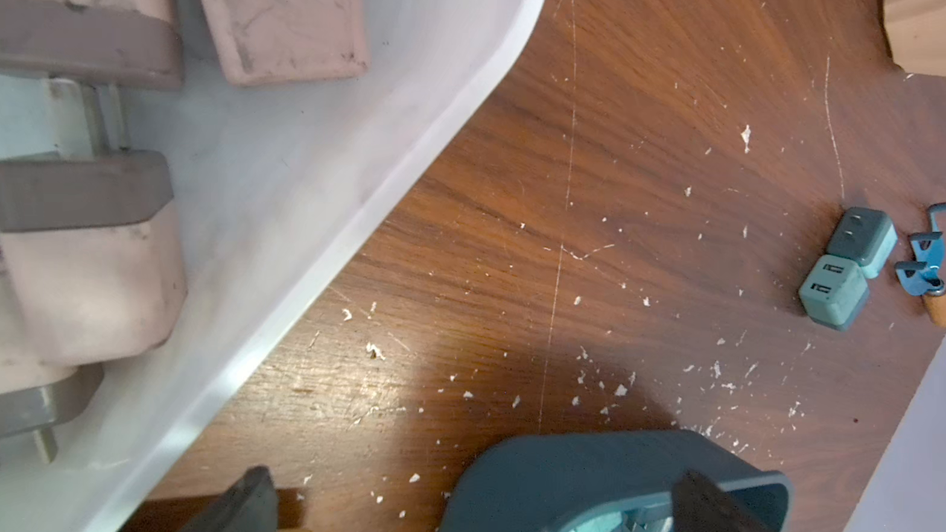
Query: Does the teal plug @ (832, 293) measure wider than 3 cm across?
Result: Yes
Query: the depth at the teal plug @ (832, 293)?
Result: Around 31.0 cm
